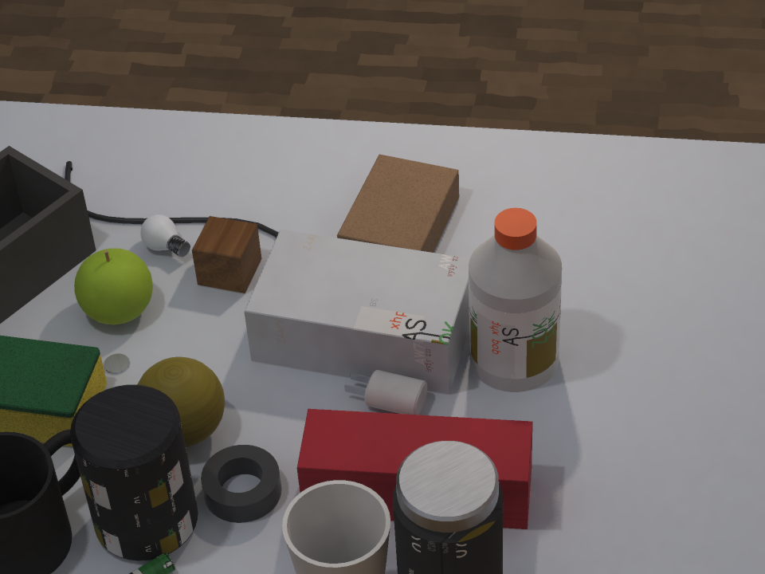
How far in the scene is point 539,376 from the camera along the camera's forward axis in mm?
1351

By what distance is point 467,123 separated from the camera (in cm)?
264.4

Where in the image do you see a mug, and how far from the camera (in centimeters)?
(45,517), 122.2 centimeters

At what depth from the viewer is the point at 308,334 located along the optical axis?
135.0cm

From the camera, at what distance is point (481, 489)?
1.10 meters

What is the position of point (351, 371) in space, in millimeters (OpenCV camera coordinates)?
(-23, 64, 1367)

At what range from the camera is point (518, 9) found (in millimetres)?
2834

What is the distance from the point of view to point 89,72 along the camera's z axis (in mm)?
2770

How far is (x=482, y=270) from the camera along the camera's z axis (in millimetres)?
1294

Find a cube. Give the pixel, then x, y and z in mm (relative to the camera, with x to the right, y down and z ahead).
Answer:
[226, 254], at (-123, -25, 1416)

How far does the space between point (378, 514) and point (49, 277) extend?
1.366 ft

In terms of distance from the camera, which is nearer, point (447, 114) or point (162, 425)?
point (162, 425)

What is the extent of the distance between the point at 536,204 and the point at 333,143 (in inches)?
7.55

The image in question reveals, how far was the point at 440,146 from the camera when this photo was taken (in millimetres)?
1558

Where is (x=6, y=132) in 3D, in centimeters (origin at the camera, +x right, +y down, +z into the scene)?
(-33.4, -13.7, 159.7)

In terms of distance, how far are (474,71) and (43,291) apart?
1381mm

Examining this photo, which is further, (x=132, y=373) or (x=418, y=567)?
(x=132, y=373)

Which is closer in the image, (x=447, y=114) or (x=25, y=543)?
(x=25, y=543)

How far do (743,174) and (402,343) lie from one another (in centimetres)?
36.9
